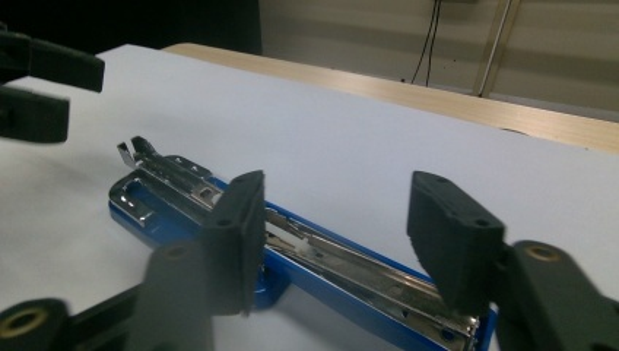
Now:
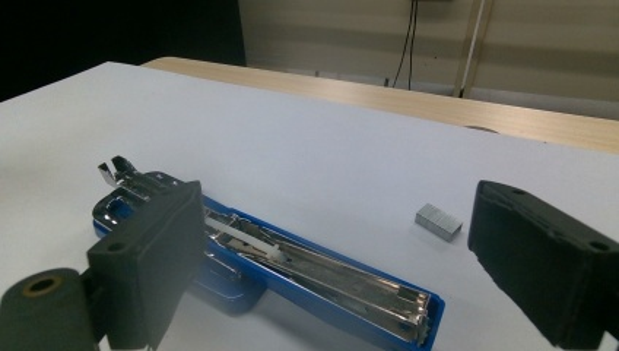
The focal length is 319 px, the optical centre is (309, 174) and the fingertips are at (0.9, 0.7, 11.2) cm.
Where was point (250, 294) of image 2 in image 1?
[272, 289]
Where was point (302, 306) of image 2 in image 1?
[331, 305]
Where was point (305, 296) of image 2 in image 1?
[338, 295]
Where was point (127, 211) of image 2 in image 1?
[144, 194]
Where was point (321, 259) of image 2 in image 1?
[355, 257]
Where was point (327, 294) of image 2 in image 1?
[361, 295]
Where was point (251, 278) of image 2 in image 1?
[275, 272]
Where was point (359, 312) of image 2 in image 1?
[397, 316]
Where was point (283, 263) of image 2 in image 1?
[314, 259]
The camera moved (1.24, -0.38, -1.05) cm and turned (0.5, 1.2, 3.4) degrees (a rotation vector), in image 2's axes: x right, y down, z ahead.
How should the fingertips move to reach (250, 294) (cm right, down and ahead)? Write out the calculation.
Same point in image 1: (272, 289)
Lens distortion: small
Without the rotation = (272, 289) rotated by (-0.5, -1.2, -3.4) degrees = (272, 295)
Shift in x = 272 - 250 = 22 px
Pixels from centre = 272 - 309 = -37 px
Depth = (focal length × move right - pixels from centre × move ahead) / shift = (319 × 1.24 - (-37) × (-1.05)) / 22 = (395.56 - 38.85) / 22 = 356.71 / 22 = 16.2 cm
Right of the camera = (x - centre x) × depth / focal length = (250 - 309) × 16.2 / 319 = -3.0 cm
Down from the camera = (y - centre y) × depth / focal length = (294 - 174) × 16.2 / 319 = 6.1 cm
From the fingertips = (right, down, depth) - fingertips = (-3.0, 6.1, 16.2) - (0.9, 0.7, 11.2) = (-3.9, 5.4, 5.0) cm
Between the fingers? no
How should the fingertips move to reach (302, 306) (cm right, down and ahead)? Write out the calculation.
Same point in image 1: (331, 305)
Lens distortion: small
Without the rotation = (331, 305) rotated by (-0.5, -1.2, -3.4) degrees = (332, 307)
Shift in x = 332 - 302 = 30 px
Pixels from centre = 332 - 309 = 23 px
Depth = (focal length × move right - pixels from centre × move ahead) / shift = (319 × 1.24 - 23 × (-1.05)) / 30 = (395.56 - (-24.15)) / 30 = 419.71 / 30 = 14.0 cm
Right of the camera = (x - centre x) × depth / focal length = (302 - 309) × 14.0 / 319 = -0.3 cm
Down from the camera = (y - centre y) × depth / focal length = (306 - 174) × 14.0 / 319 = 5.8 cm
From the fingertips = (right, down, depth) - fingertips = (-0.3, 5.8, 14.0) - (0.9, 0.7, 11.2) = (-1.2, 5.1, 2.8) cm
Between the fingers? no
